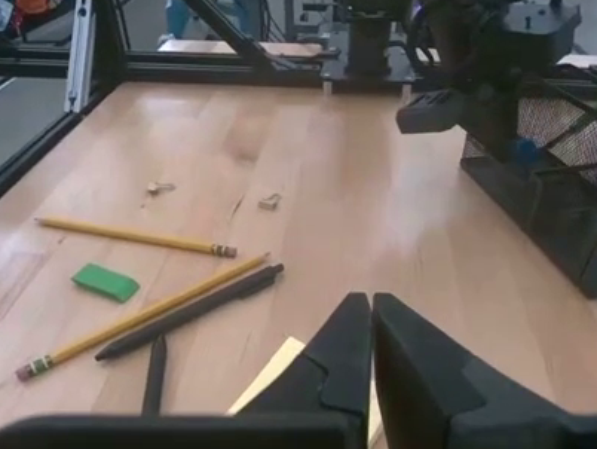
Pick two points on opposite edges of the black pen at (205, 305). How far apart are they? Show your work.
Actual span ≈ 14.3 cm
Endpoints: (95, 358), (283, 269)
Span in the image = sqrt((283 - 95)^2 + (358 - 269)^2) = 208 px
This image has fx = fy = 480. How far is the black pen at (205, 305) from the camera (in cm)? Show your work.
Distance = focal length * actual span / span in the image = 480 * 14.3 / 208 = 33.0 cm
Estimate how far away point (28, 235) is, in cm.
41.2
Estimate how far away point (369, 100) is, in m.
0.638
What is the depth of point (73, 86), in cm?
61.4
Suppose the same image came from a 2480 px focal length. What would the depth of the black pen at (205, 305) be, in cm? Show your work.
Distance = focal length * actual span / span in the image = 2480 * 14.3 / 208 = 170.5 cm
